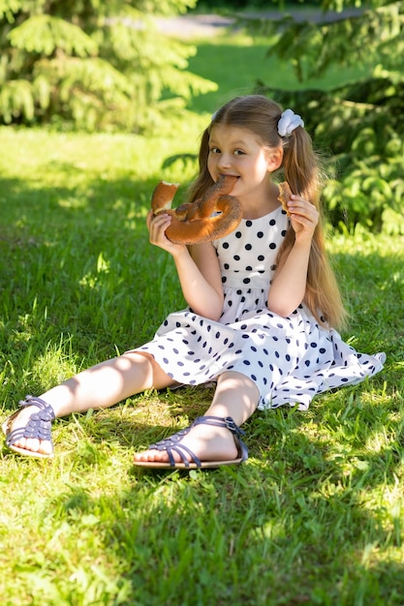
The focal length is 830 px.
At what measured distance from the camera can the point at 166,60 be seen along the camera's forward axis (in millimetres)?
9273

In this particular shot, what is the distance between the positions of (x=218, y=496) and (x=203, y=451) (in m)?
0.15

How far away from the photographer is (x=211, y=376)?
2.91m

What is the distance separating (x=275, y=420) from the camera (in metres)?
2.83

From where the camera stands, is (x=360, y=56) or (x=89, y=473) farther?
(x=360, y=56)

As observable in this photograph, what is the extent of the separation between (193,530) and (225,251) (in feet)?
4.45

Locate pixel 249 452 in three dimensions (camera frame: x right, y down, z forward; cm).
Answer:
(15, 48, 268)

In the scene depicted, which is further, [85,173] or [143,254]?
[85,173]

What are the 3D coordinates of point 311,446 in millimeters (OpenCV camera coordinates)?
(354, 465, 2688)

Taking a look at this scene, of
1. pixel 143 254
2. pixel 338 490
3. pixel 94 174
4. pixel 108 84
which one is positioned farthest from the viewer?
pixel 108 84

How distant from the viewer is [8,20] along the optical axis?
9.34 metres

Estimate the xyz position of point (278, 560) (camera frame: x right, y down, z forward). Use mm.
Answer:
(192, 648, 2088)

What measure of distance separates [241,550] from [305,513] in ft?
0.84

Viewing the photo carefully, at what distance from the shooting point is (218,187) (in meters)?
3.01

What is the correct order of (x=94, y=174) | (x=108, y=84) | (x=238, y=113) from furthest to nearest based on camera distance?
(x=108, y=84)
(x=94, y=174)
(x=238, y=113)

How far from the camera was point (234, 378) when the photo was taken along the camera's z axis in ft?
9.23

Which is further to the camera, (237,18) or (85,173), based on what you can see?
(85,173)

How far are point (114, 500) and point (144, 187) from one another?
469cm

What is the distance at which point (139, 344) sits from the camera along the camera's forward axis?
3.62 meters

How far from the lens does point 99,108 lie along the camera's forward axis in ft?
31.4

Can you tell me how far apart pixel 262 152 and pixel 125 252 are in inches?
75.7

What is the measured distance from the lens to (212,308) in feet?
10.4

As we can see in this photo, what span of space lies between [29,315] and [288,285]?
1324 mm
